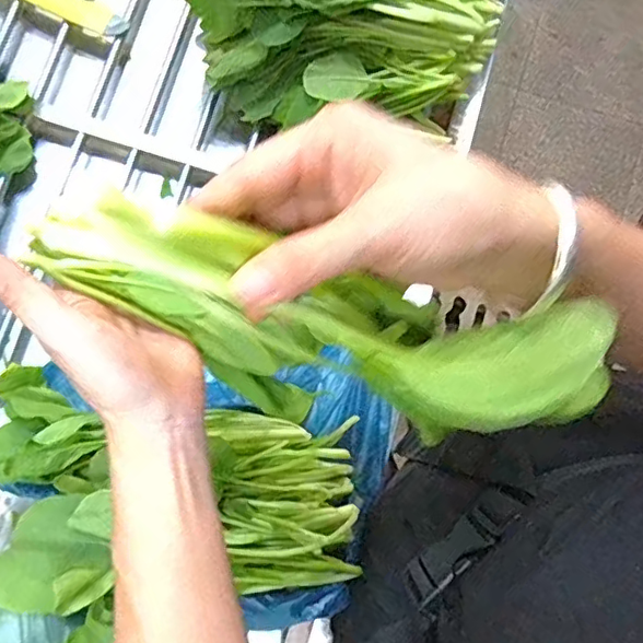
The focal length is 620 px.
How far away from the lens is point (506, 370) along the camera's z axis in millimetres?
235

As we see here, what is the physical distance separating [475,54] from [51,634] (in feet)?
1.77

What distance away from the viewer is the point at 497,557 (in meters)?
0.31

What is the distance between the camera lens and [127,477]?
11.14 inches

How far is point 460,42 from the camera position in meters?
0.49

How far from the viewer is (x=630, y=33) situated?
4.861ft

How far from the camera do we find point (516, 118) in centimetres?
143.0

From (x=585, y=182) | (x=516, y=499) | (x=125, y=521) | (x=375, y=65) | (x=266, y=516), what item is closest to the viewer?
(x=125, y=521)

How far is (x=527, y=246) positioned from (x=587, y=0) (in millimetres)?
1603

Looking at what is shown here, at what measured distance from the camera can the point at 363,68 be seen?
0.52 m

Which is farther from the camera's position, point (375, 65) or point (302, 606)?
point (375, 65)

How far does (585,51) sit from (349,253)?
5.081ft

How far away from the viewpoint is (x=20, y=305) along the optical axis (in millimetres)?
261

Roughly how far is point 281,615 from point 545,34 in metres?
1.49

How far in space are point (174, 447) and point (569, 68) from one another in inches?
59.69

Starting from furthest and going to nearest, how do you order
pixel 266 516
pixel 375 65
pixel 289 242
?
pixel 375 65 → pixel 266 516 → pixel 289 242

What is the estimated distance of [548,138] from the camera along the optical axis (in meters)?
1.42

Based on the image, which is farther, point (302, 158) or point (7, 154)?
point (7, 154)

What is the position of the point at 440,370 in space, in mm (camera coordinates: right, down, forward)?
(46, 19, 237)

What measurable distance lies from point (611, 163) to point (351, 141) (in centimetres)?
139.1

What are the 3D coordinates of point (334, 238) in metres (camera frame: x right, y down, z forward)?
(0.004, -0.028, 0.209)

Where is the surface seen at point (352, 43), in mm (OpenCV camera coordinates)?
(26, -234, 518)

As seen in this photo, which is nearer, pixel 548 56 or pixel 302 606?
pixel 302 606
